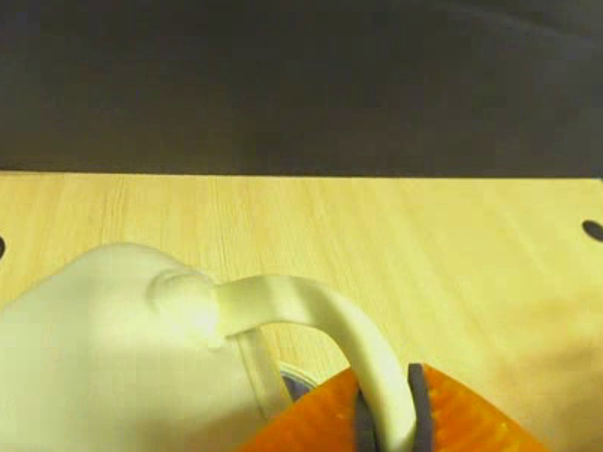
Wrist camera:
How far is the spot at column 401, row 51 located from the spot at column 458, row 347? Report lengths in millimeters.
390 mm.
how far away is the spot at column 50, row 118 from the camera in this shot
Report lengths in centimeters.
49.2 cm.
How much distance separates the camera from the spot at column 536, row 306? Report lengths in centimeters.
57.4 cm.
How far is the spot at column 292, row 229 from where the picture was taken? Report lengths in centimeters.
62.1 cm.
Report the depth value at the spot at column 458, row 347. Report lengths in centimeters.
52.9 cm.
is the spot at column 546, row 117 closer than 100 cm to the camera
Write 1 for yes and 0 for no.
1
